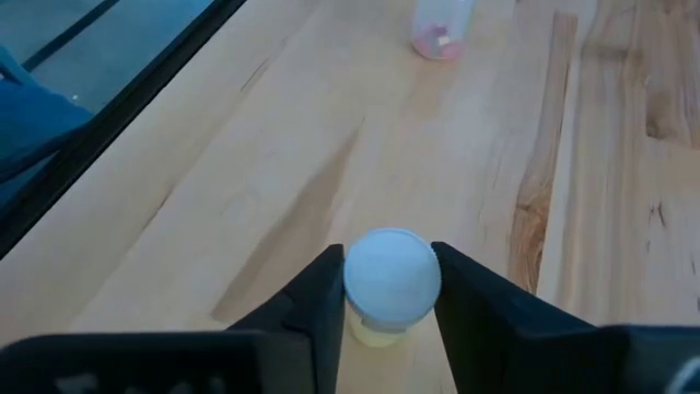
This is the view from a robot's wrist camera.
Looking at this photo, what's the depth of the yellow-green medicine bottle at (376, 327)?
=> Roughly 0.092 m
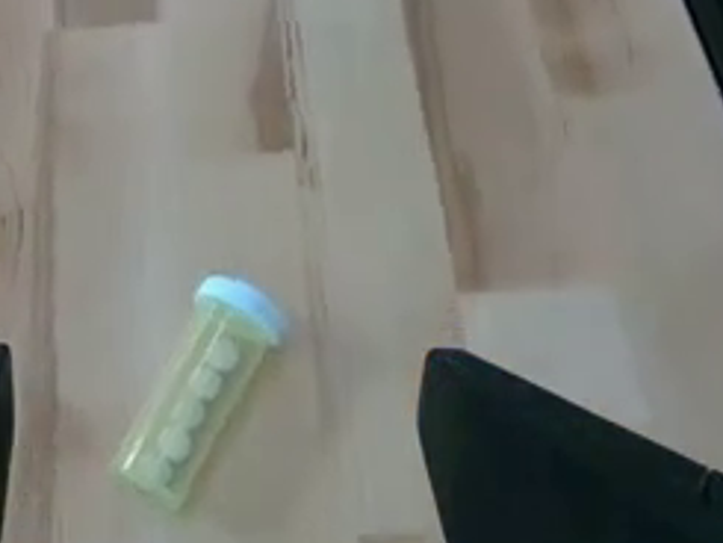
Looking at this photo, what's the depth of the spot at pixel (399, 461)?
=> Roughly 0.275 m
